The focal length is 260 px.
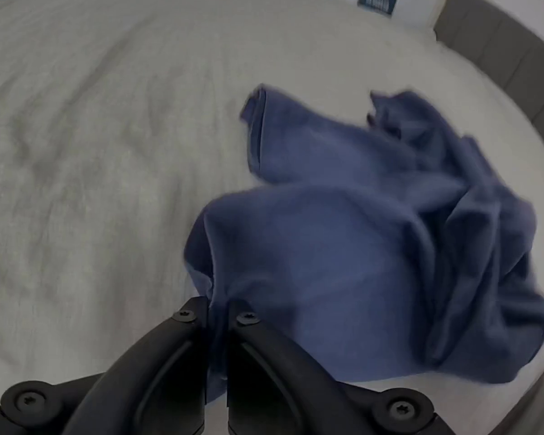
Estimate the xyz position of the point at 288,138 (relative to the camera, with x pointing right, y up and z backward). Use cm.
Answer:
(1.2, 5.6, -17.7)

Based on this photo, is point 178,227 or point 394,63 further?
point 394,63

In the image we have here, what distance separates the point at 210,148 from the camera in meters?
0.173

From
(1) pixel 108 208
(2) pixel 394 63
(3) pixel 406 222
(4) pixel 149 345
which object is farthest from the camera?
(2) pixel 394 63

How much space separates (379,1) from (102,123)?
1181mm

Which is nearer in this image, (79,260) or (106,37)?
(79,260)

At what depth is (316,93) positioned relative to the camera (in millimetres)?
245

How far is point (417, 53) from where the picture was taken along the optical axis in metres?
0.487

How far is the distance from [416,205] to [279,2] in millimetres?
527

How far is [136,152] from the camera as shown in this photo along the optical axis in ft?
0.502

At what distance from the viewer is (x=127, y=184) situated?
14.1 cm

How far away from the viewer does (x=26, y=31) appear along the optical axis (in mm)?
187

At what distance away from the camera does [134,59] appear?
0.199 meters

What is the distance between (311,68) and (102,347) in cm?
32.6

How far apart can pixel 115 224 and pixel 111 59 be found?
190 mm

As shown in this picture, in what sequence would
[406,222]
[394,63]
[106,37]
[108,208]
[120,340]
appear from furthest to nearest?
1. [394,63]
2. [106,37]
3. [406,222]
4. [108,208]
5. [120,340]

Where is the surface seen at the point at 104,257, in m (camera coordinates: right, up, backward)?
(-0.089, -0.024, -0.118)

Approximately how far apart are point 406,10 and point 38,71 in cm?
130.4

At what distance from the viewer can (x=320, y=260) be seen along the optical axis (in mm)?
143

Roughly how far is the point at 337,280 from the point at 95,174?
0.532 feet

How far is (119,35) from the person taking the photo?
21.7cm

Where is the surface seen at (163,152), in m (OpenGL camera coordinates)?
(-0.073, 0.044, -0.160)

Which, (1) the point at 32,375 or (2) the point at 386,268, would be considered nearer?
(1) the point at 32,375
